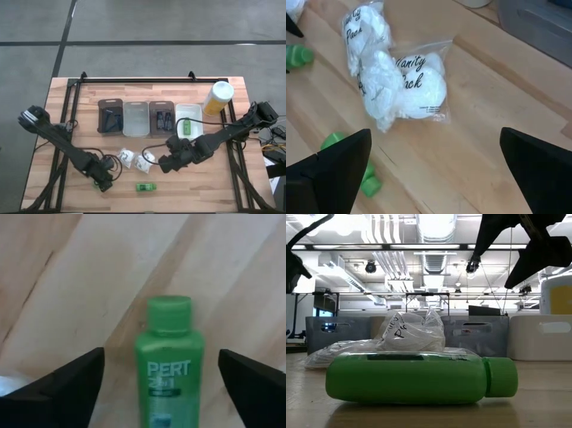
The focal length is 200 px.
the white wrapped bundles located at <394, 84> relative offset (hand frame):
41 mm left, then 5 mm up, then 107 mm forward.
